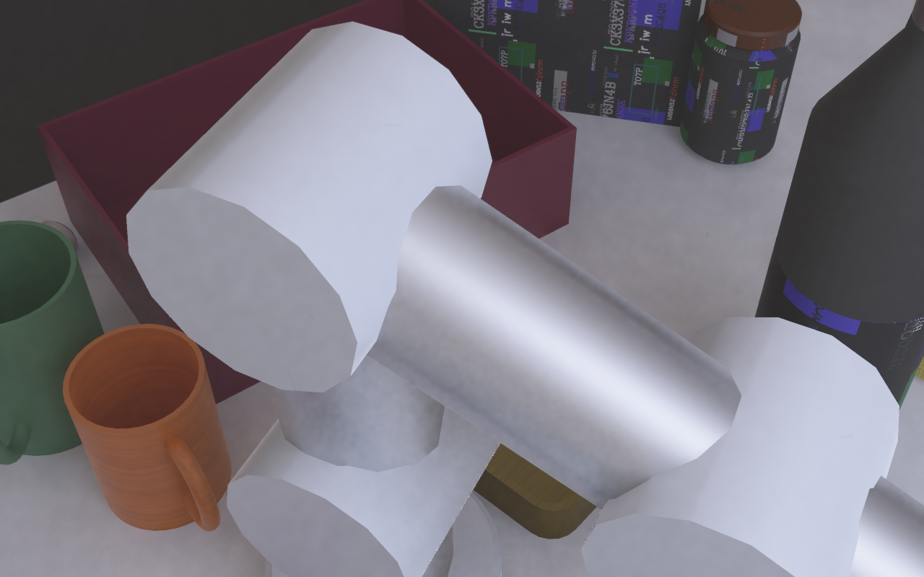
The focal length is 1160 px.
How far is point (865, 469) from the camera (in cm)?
42.6
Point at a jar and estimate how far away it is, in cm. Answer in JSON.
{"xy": [740, 78], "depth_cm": 80.0}
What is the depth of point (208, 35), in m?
1.268
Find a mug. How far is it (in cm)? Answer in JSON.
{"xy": [153, 454], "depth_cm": 60.3}
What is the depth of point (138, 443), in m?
0.594
